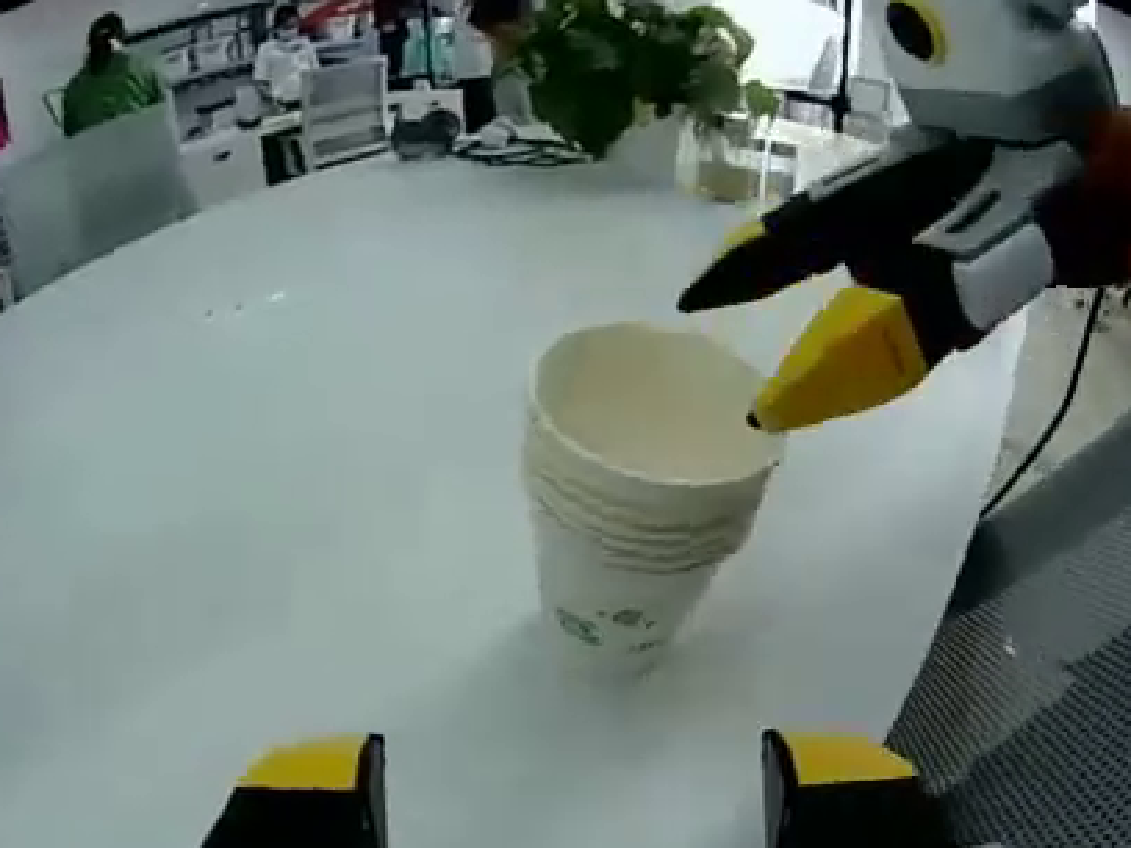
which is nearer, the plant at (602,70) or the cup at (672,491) cup
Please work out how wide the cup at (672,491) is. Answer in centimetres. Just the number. 6.5
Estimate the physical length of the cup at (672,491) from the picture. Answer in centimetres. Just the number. 12.3
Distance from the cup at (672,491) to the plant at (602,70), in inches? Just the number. 26.4
